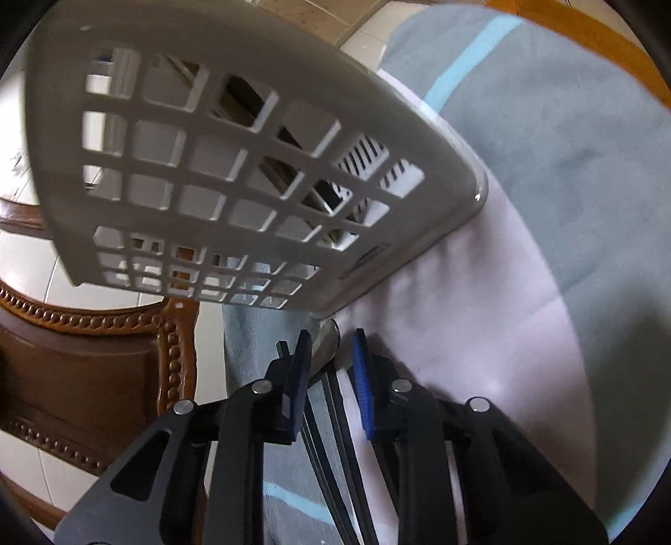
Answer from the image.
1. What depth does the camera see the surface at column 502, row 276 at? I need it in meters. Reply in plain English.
The depth of the surface at column 502, row 276 is 0.079 m.
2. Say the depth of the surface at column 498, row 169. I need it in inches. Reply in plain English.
In this image, the depth of the surface at column 498, row 169 is roughly 3.2 in.
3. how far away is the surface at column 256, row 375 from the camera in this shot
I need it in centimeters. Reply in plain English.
The z-distance from the camera to the surface at column 256, row 375 is 23.9 cm.
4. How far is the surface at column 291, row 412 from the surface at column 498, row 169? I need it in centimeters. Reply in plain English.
The vector from the surface at column 291, row 412 to the surface at column 498, row 169 has a length of 11.9 cm.
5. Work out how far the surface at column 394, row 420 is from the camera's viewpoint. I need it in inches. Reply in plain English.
The camera sees the surface at column 394, row 420 at a depth of 2.7 in.
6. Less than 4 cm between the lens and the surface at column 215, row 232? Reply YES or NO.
NO
